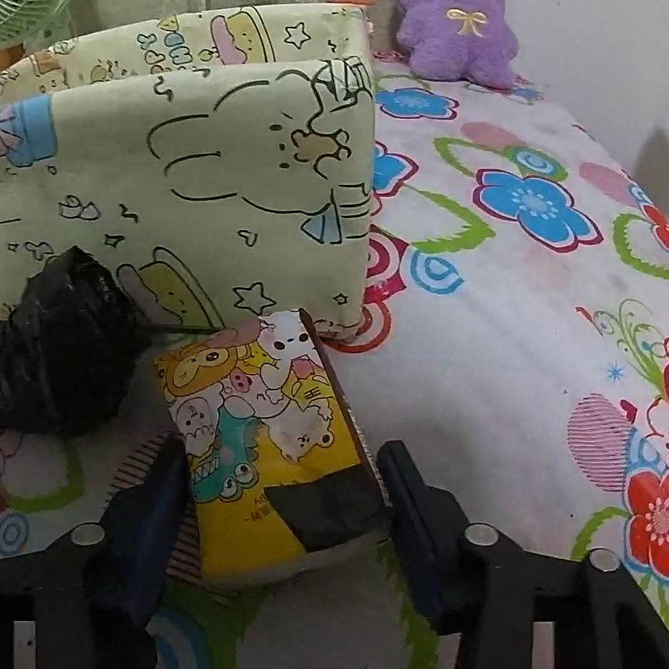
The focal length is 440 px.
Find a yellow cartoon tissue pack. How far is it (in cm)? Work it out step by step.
Location: (274, 451)
Endpoints: (189, 476), (352, 421)
Apparent size = sqrt((352 - 189)^2 + (476 - 421)^2) = 172 px
Physical size ≈ 4.4 cm
Depth = focal length * physical size / apparent size = 440 * 4.4 / 172 = 11.3 cm
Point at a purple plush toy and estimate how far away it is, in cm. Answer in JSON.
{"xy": [457, 13], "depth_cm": 33.0}
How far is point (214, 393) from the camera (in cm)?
11.5
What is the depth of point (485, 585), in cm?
6.1
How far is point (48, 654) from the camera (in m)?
0.045
